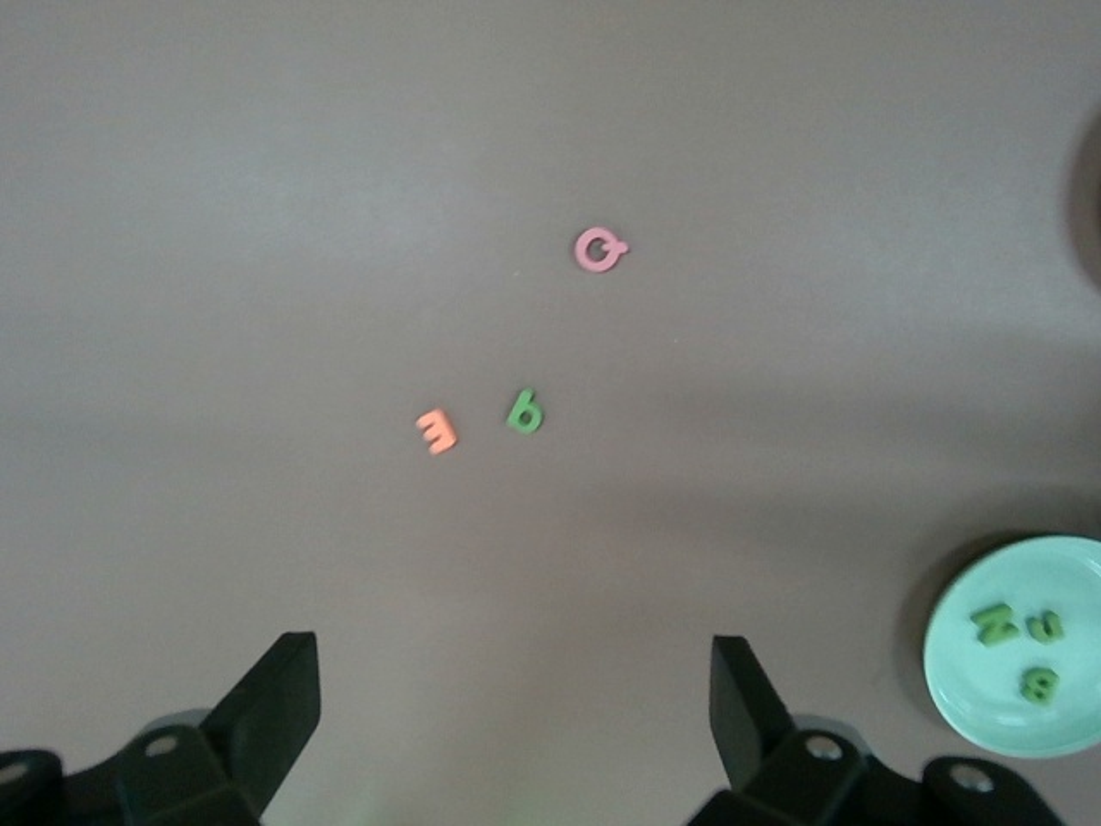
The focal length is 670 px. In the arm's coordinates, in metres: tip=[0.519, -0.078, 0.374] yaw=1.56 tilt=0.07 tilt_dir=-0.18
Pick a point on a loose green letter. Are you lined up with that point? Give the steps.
Loose green letter: pixel (525, 412)
Where the gripper would land: (548, 423)
Gap right in the picture ≈ -0.018 m
Gap up in the picture ≈ 0.011 m
Picture right, in the arm's axes = (cos(yaw), sin(yaw)) = (cos(1.56), sin(1.56)) = (0.011, 1.000)
Picture up, in the arm's axes = (-sin(yaw), cos(yaw)) = (-1.000, 0.011)
Move = gap right · picture right + gap up · picture up = -0.018 · (0.011, 1.000) + 0.011 · (-1.000, 0.011) = (-0.011, -0.018) m
Goal = tip + move = (0.519, -0.078) + (-0.011, -0.018) = (0.508, -0.096) m
Length of the move = √((-0.011)² + (-0.018)²) = 0.021 m
Lined up (within 0.02 m)? 0.021 ≥ 0.02, so no
